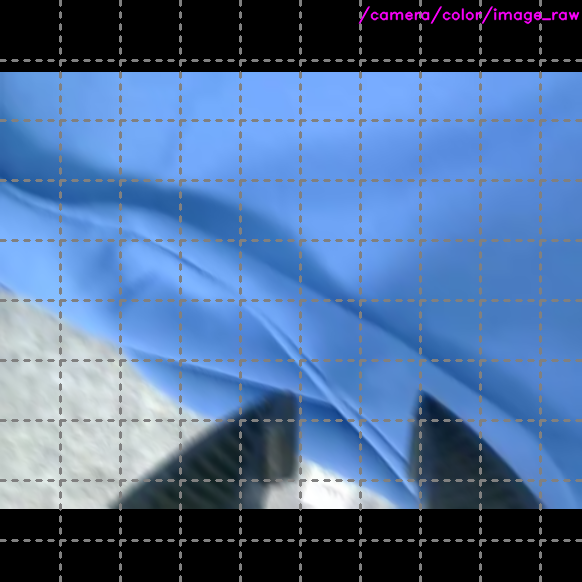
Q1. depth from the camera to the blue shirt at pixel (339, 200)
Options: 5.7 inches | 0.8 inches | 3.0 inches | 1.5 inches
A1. 5.7 inches

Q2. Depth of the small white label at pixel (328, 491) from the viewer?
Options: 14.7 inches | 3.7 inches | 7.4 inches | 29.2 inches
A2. 7.4 inches

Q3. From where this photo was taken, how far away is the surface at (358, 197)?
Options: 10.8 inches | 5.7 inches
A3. 5.7 inches

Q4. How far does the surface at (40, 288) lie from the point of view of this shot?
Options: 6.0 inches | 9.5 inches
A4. 6.0 inches

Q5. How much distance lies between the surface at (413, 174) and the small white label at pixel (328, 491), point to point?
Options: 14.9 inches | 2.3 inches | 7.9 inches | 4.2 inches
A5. 4.2 inches

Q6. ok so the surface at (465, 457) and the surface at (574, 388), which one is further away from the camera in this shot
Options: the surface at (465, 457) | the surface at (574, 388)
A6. the surface at (574, 388)

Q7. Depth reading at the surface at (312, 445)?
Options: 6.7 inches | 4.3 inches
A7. 6.7 inches

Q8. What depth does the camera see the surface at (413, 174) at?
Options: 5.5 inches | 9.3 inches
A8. 5.5 inches

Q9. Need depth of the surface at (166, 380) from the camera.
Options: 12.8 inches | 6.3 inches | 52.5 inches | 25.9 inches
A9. 6.3 inches

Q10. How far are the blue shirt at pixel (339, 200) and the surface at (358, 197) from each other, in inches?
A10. 0.2 inches

